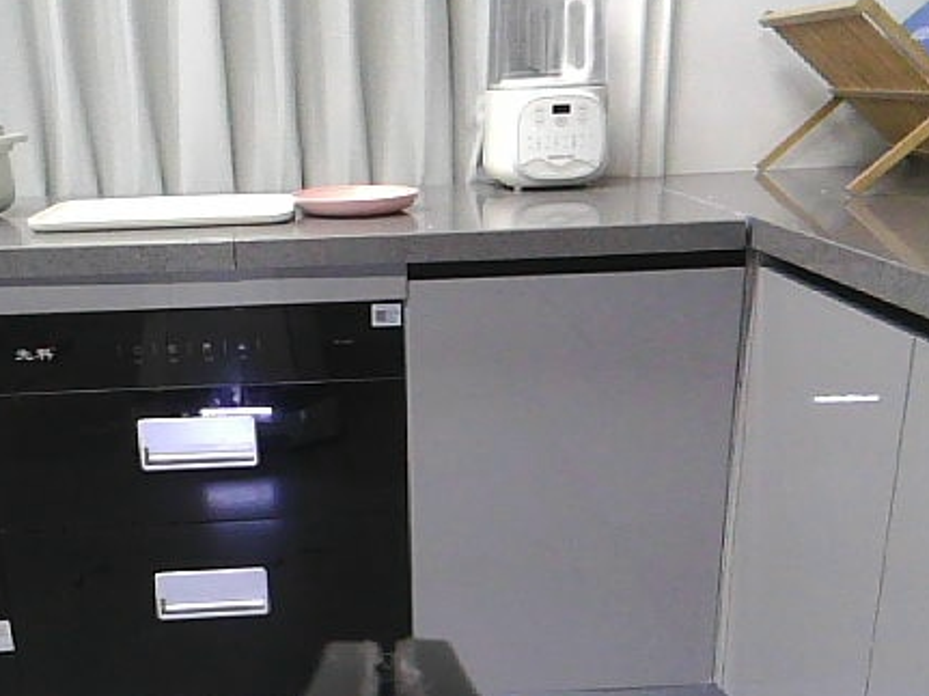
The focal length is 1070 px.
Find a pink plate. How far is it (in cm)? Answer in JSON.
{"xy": [326, 201], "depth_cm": 157.1}
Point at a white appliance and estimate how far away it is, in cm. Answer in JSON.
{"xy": [546, 89], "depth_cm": 177.0}
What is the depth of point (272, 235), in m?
1.438
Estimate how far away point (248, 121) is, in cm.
198.9
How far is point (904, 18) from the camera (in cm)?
193.4
